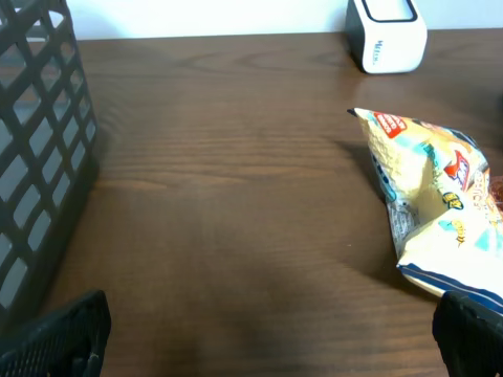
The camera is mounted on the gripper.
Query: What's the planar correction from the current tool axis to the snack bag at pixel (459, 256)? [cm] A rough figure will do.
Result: right by 10 centimetres and down by 4 centimetres
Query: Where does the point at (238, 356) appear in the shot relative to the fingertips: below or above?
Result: below
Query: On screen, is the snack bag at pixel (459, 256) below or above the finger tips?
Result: above
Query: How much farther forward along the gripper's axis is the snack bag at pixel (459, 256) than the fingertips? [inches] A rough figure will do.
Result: 3 inches
